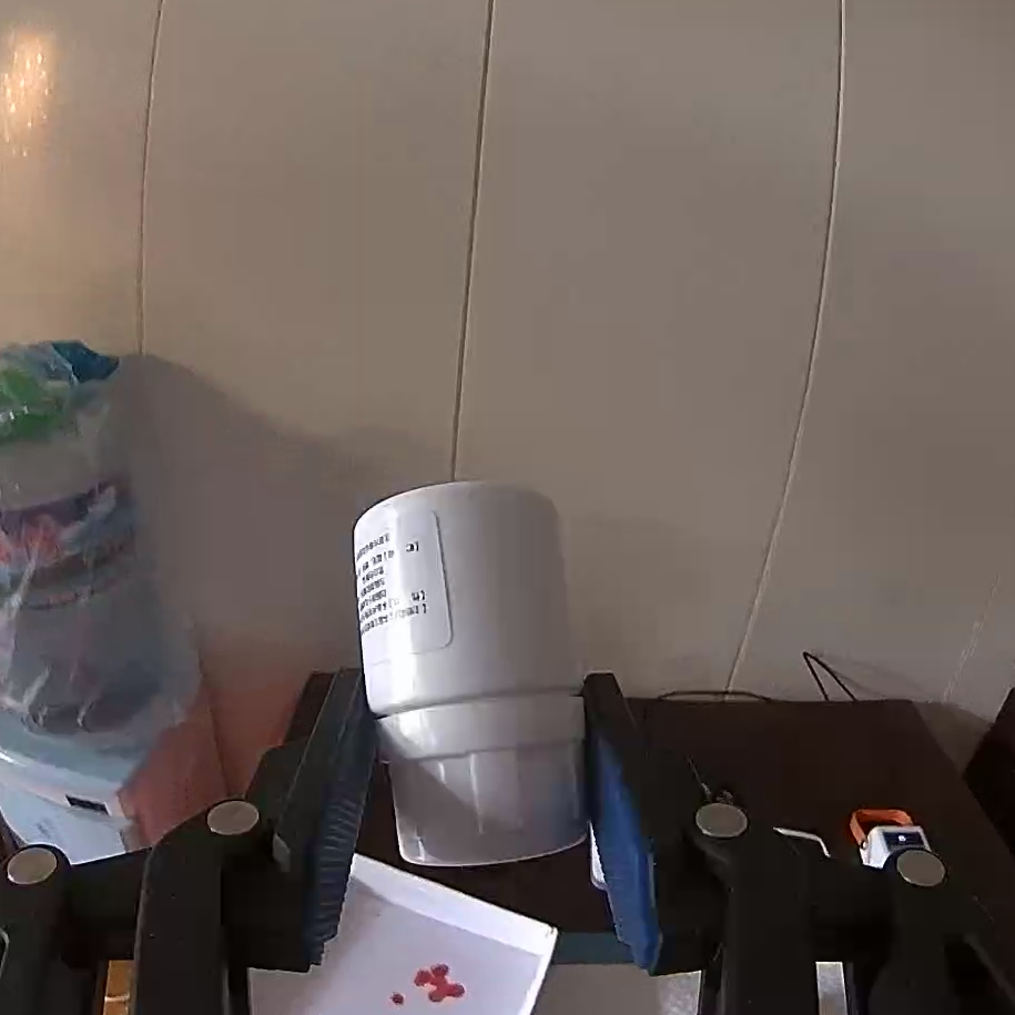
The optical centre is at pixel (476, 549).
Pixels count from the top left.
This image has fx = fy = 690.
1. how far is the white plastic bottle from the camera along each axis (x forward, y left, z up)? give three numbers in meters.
(0.099, 0.001, -0.011)
